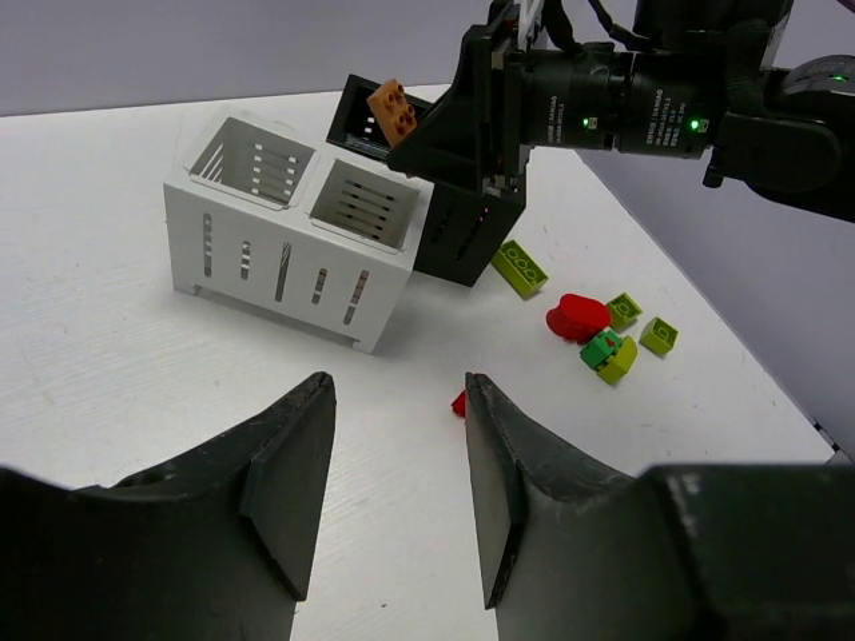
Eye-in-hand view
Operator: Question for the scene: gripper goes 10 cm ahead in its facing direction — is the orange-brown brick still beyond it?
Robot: yes
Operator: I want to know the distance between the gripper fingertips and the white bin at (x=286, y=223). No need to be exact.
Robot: 27 cm
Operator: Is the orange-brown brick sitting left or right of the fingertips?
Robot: left
